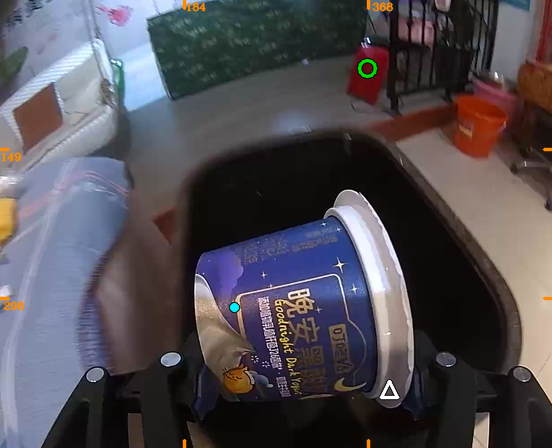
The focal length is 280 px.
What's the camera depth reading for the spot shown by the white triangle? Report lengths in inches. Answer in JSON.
{"value_in": 2.8}

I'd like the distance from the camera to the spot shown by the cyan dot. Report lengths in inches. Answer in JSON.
{"value_in": 3.3}

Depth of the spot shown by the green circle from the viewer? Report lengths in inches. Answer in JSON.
{"value_in": 48.2}

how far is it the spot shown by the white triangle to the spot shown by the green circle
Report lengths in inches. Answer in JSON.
{"value_in": 59.2}

